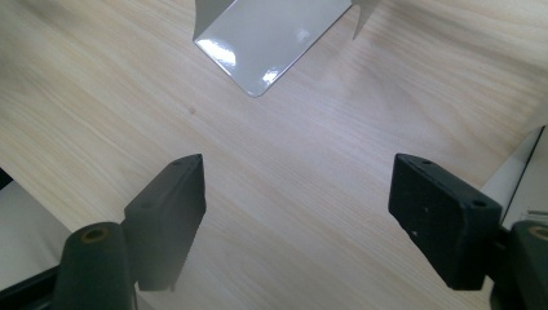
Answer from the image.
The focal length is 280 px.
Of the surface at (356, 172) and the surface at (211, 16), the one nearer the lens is the surface at (356, 172).
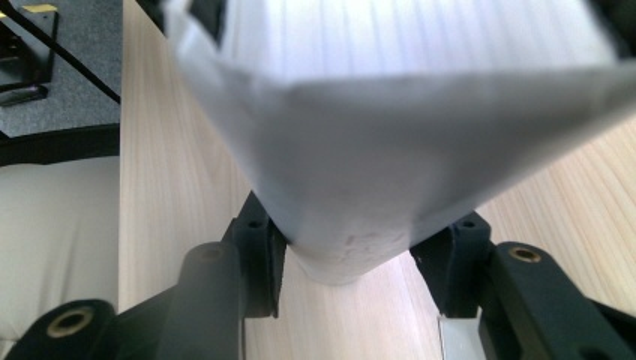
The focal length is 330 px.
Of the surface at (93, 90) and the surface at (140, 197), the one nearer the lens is the surface at (140, 197).
